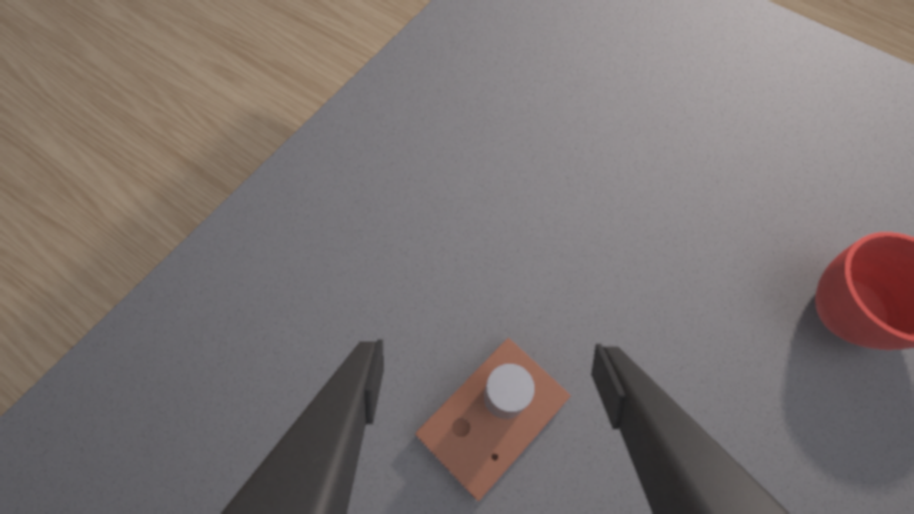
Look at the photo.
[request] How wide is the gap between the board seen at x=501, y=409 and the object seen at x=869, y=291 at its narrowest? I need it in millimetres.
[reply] 198 millimeters
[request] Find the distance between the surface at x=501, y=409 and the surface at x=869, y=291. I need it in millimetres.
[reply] 314 millimeters
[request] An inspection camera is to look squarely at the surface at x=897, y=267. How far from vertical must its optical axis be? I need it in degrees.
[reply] 78 deg
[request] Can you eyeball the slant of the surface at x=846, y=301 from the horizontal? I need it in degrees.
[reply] 89 deg
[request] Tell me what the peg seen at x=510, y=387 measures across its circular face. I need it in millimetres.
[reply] 30 millimeters
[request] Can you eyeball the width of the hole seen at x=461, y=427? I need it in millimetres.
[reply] 13 millimeters
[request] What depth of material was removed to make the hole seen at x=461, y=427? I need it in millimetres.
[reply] 5 millimeters
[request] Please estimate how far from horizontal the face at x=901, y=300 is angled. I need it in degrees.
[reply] 67 deg
